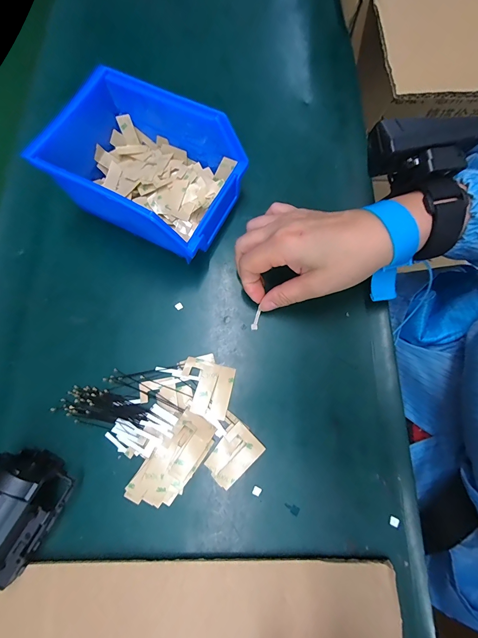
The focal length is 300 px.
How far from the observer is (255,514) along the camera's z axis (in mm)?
223

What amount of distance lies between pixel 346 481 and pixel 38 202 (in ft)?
1.204

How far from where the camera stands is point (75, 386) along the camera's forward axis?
0.245m

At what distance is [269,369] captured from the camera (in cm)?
25.7

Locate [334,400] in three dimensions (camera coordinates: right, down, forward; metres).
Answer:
(0.079, 0.067, 0.252)

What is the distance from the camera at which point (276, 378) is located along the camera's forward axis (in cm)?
25.5

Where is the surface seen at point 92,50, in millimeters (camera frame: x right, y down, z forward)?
(-168, -306, 345)

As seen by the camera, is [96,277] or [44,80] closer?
[96,277]

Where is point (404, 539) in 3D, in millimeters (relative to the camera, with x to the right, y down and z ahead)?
(119, 158, 216)

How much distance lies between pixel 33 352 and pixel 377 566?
306 millimetres

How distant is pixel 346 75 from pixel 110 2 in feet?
1.025

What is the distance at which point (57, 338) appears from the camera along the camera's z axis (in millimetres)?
259

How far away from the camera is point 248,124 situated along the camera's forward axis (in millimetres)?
327

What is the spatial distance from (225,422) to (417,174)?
22.7 cm

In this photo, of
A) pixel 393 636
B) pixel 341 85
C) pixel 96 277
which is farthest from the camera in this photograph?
pixel 341 85

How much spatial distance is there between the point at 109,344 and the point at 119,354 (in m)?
0.012

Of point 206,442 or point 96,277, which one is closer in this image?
point 206,442

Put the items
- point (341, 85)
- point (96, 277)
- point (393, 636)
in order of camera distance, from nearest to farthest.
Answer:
1. point (393, 636)
2. point (96, 277)
3. point (341, 85)

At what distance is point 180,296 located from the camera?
271mm

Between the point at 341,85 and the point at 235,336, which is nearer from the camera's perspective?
the point at 235,336

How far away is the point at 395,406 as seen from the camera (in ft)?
0.800

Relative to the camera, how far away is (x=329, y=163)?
0.307m

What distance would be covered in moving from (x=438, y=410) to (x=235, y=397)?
182 mm
